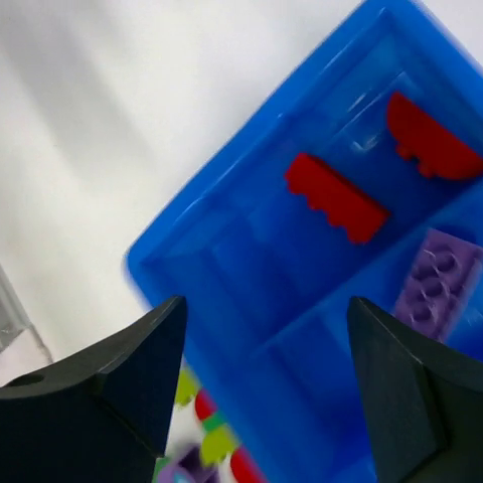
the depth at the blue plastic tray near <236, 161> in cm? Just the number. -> 19.8
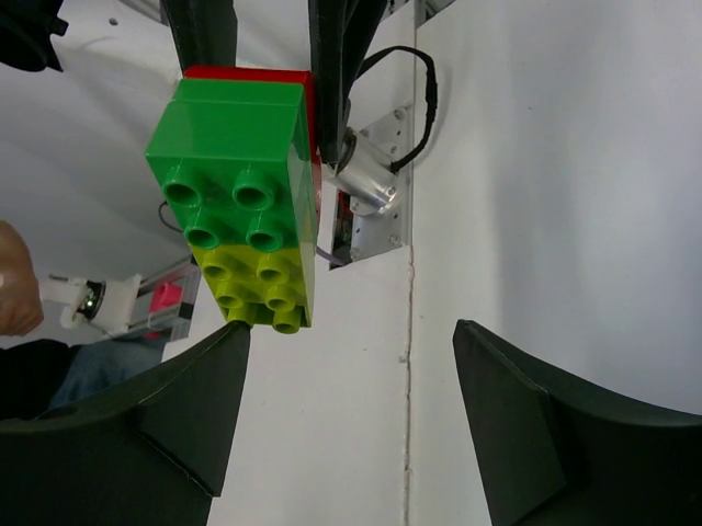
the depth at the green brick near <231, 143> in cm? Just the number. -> 9.5
